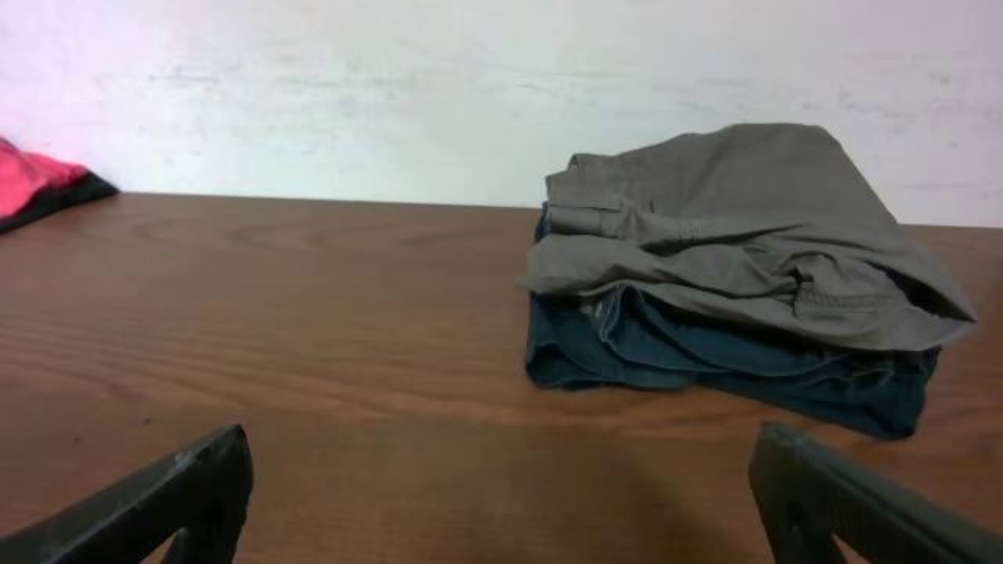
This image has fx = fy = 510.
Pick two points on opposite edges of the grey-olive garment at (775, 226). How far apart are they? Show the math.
True size ≈ 29.1 cm
Endpoints: (547, 186), (926, 253)
Apparent size = √((926 − 547)² + (253 − 186)²) = 385 px
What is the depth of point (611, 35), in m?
0.512
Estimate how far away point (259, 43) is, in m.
0.547
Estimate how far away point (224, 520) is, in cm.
8.7
